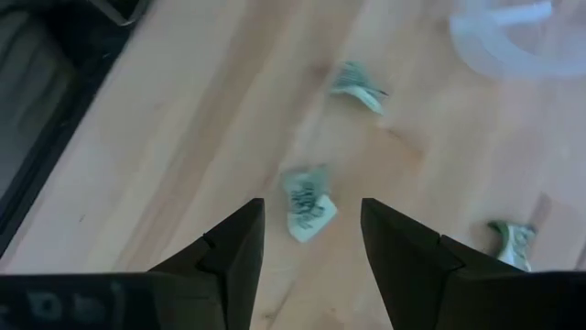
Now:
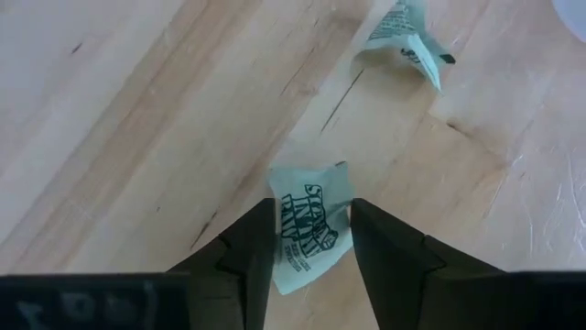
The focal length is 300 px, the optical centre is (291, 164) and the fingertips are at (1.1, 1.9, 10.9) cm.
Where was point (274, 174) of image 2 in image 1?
[283, 177]
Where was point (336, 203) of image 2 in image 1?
[321, 191]
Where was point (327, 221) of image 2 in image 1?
[315, 202]
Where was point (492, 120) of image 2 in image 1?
[414, 127]
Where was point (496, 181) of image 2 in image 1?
[417, 164]
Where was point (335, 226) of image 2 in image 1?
[322, 204]
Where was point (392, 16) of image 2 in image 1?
[345, 73]
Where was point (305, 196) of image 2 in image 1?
[302, 190]
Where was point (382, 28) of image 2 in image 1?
[339, 81]
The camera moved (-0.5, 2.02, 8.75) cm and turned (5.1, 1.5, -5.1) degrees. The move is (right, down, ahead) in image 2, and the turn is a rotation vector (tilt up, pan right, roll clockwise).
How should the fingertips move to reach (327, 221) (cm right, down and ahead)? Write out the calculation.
Match in image 1: (315, 202)
Lens distortion: small
With the camera's turn undone = (315, 202) rotated by (-5.1, -1.5, 5.1) degrees = (303, 231)
Parallax in x = 303 - 327 = -24 px
Pixels from centre = 303 - 291 = 12 px
Depth = (focal length · move right - pixels from centre · move ahead) / parallax = (300 · (-0.5) - 12 · 8.75) / (-24) = (-150 - 105) / (-24) = -255 / (-24) = 10.6 cm
Right of the camera = (x - centre x) · depth / focal length = (327 - 291) · 10.6 / 300 = 1.3 cm
Down from the camera = (y - centre y) · depth / focal length = (221 - 164) · 10.6 / 300 = 2.0 cm
From the fingertips = (right, down, depth) - fingertips = (1.3, 2.0, 10.6) - (1.1, 1.9, 10.9) = (0.2, 0.1, -0.3) cm
Between the fingers? yes
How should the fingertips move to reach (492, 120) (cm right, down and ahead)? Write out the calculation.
Match in image 1: (414, 127)
Lens distortion: small
With the camera's turn undone = (414, 127) rotated by (-5.1, -1.5, 5.1) degrees = (406, 165)
Parallax in x = 406 - 492 = -86 px
Pixels from centre = 406 - 291 = 115 px
Depth = (focal length · move right - pixels from centre · move ahead) / parallax = (300 · (-0.5) - 115 · 8.75) / (-86) = (-150 - 1006.25) / (-86) = -1156.25 / (-86) = 13.4 cm
Right of the camera ≈ 9.1 cm
Down from the camera ≈ -2.0 cm
From the fingertips = (right, down, depth) - fingertips = (9.1, -2.0, 13.4) - (1.1, 1.9, 10.9) = (8.0, -3.9, 2.5) cm
Between the fingers? no
